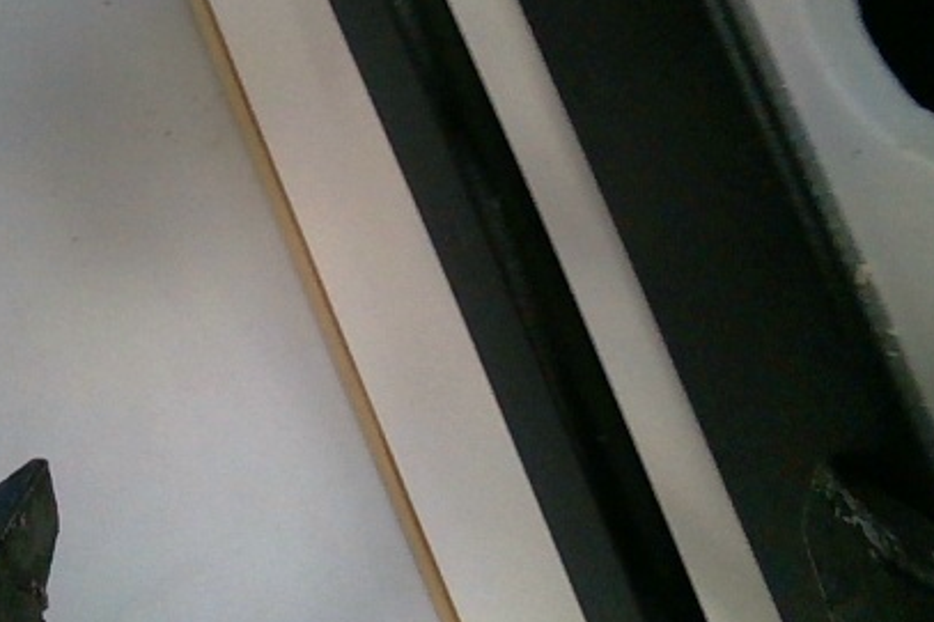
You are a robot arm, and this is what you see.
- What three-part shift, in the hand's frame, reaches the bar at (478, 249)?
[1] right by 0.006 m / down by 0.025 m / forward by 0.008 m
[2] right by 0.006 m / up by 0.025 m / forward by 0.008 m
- 2
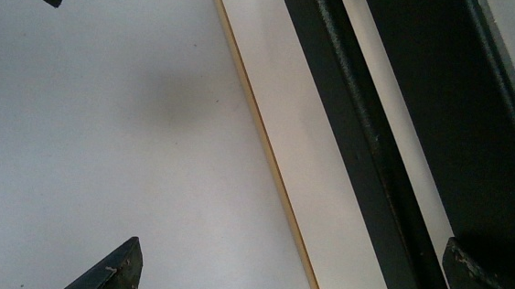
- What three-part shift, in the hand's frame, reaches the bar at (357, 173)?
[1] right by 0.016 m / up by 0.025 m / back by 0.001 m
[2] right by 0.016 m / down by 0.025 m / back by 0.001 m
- 1
